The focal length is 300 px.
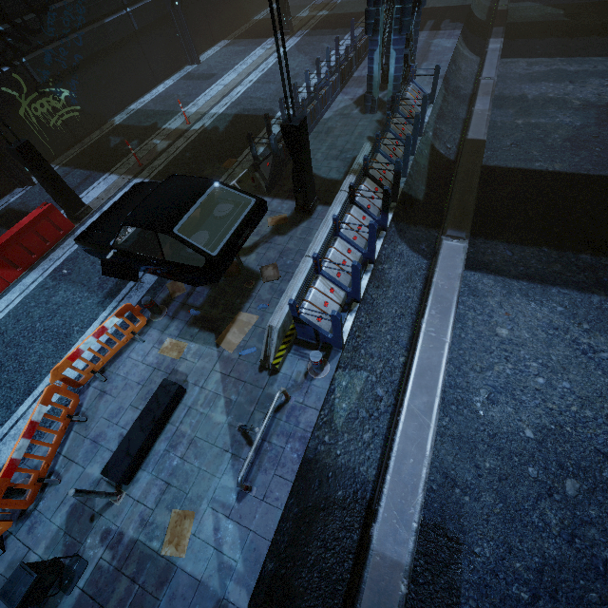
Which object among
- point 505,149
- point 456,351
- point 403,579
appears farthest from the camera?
point 505,149

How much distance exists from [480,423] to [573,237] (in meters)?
6.26

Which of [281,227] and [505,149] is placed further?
[505,149]

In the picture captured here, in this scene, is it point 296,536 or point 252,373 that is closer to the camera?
point 296,536

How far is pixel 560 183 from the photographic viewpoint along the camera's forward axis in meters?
9.72

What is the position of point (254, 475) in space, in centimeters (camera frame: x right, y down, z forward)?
(-85, 292, 517)

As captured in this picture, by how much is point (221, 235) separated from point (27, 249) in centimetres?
735

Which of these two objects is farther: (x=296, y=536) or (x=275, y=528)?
(x=296, y=536)

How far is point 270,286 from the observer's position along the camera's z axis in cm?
751

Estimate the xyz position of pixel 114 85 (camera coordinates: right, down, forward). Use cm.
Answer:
(-927, -1066, 1487)

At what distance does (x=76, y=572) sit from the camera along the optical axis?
4.72 metres

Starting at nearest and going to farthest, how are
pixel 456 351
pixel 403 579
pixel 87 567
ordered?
pixel 403 579
pixel 87 567
pixel 456 351

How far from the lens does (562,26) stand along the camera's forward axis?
16.7 metres

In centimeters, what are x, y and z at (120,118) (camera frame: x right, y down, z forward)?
(-904, -913, 1495)

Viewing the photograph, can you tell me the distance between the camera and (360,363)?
6.67 meters

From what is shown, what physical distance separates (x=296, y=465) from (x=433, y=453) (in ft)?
9.10

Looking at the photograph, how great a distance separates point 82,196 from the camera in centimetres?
1120

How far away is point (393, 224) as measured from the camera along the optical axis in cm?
846

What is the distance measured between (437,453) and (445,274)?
159 inches

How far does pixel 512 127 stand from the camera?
11852 millimetres

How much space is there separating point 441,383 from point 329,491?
2.94 meters

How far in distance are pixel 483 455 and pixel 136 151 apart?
50.9ft

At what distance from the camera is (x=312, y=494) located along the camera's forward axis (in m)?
5.34
